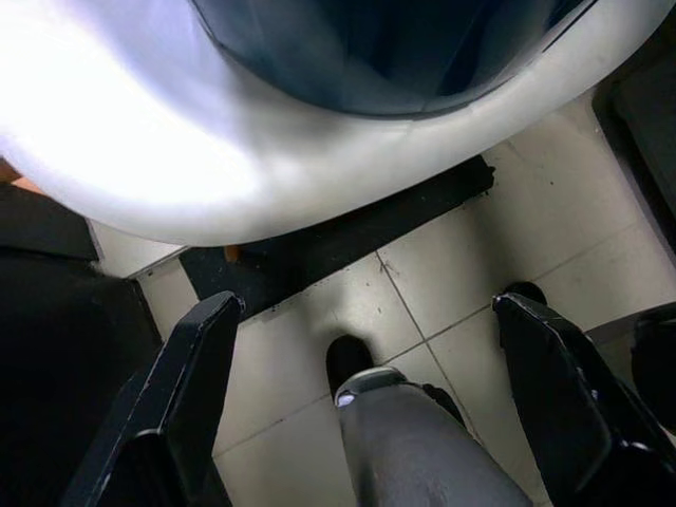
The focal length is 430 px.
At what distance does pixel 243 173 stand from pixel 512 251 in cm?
53.1

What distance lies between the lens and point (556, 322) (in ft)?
0.291

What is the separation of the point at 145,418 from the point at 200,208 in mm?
206

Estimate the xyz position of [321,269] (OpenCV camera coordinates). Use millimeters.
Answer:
(-24, 28, 666)

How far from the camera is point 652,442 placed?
0.210 ft

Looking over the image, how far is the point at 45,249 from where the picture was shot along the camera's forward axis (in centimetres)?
50.5

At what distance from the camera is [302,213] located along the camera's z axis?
0.899 ft

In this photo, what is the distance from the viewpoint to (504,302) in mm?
110

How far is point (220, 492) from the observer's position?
644mm

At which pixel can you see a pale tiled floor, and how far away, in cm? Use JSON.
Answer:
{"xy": [444, 306], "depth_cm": 66.6}

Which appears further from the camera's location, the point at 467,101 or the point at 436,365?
the point at 436,365

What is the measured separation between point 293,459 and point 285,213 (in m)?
0.508

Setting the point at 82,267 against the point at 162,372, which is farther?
the point at 82,267

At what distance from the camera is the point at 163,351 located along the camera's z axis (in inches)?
3.19

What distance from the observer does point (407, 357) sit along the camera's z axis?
0.657 meters

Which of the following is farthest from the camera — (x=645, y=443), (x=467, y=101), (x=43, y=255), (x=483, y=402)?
(x=483, y=402)

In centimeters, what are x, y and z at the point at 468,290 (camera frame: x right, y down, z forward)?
(20.4, 6.1, 66.9)

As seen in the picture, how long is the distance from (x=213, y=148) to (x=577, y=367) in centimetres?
23.8
